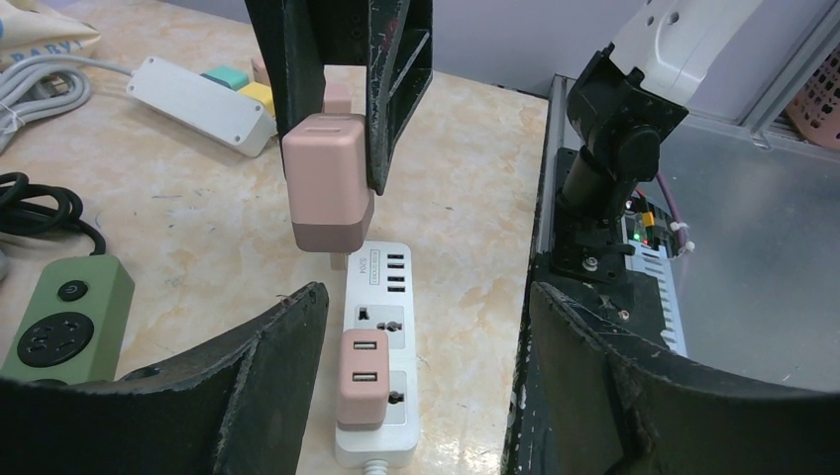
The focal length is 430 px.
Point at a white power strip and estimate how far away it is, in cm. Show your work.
Pixel: (229, 116)
Endpoints: (192, 127), (214, 82)
Apparent size = √((214 − 192)² + (127 − 82)²) = 50 px
Actual size ≈ 5.0 cm
Distance = focal length × actual size ÷ apparent size = 430 × 5.0 ÷ 50 = 43.0 cm
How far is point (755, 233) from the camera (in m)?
0.465
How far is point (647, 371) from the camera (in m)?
0.074
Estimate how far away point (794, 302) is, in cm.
40.3
